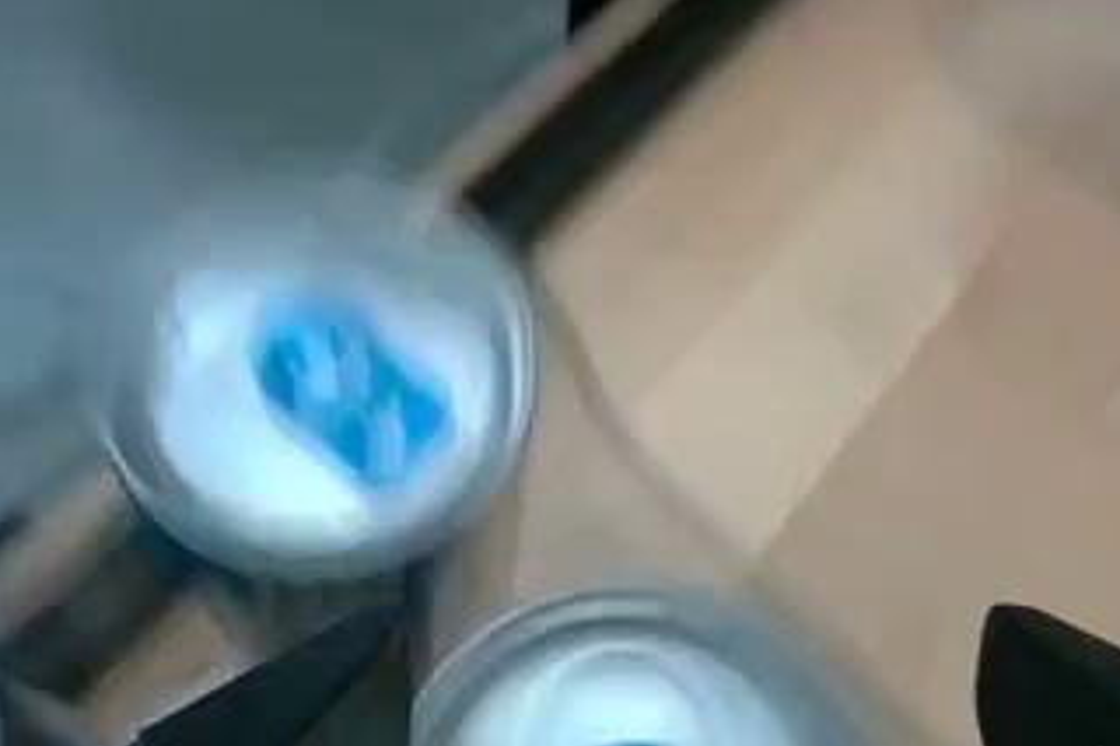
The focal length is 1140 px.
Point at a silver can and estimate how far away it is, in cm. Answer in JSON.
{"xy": [316, 404], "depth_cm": 12.7}
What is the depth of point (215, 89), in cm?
138.5
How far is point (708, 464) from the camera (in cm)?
28.2
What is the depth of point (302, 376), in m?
0.128
